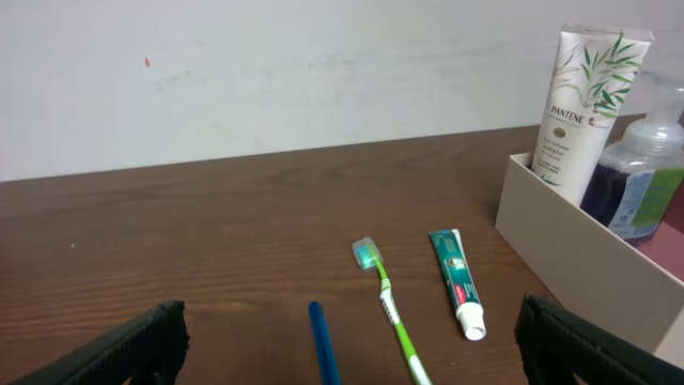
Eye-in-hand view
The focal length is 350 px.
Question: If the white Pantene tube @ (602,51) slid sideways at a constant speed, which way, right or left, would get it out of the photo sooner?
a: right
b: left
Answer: a

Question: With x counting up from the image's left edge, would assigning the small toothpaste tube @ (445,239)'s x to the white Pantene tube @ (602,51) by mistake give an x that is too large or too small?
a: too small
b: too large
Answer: a

